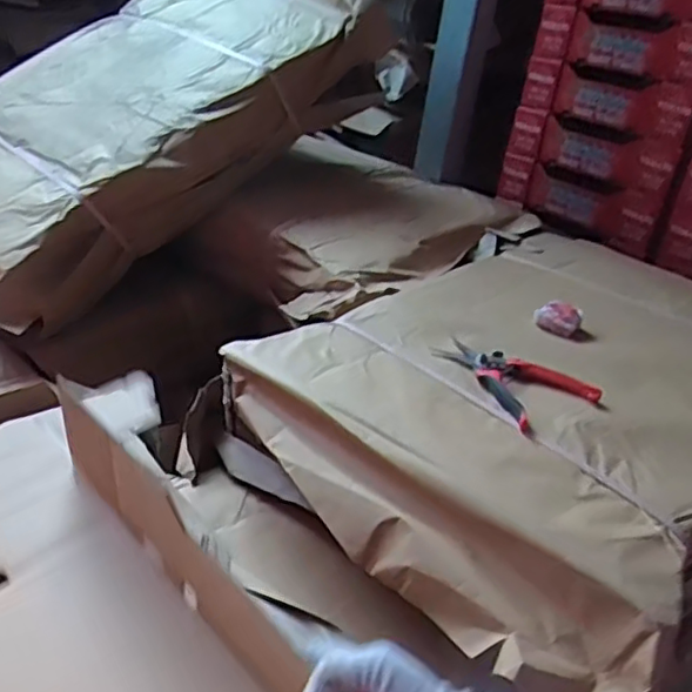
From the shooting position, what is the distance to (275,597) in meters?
0.715

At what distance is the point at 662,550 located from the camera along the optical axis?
65.0cm

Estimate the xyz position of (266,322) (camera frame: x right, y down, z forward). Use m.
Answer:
(-0.134, -0.039, 1.245)

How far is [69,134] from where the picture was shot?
1.160m

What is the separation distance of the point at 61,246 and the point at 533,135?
97.0 centimetres

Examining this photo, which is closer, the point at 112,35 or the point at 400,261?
the point at 400,261

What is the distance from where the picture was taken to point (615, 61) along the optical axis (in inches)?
54.91

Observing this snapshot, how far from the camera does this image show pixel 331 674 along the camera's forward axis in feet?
1.336

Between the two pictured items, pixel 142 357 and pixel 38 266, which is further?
pixel 142 357

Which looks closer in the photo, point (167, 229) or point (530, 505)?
point (530, 505)

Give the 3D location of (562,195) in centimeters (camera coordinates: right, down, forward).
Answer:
(42.8, -29.7, 153.8)

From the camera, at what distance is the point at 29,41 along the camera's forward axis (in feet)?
7.924

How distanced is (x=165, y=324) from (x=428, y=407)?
0.538 m

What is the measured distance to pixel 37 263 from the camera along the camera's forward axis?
999 millimetres

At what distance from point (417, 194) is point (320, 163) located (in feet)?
0.653

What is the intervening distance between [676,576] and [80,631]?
48.6 centimetres

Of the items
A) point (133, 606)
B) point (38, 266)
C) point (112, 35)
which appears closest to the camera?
point (133, 606)

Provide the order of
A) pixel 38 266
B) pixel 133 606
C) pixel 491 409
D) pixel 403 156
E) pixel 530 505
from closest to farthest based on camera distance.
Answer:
pixel 133 606
pixel 530 505
pixel 491 409
pixel 38 266
pixel 403 156

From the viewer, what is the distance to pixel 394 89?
1.390m

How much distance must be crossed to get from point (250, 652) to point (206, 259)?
2.587 ft

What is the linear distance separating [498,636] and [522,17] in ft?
4.239

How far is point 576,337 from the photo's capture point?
971 millimetres

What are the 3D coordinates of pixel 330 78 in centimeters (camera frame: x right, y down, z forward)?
(-2.7, -45.0, 128.2)
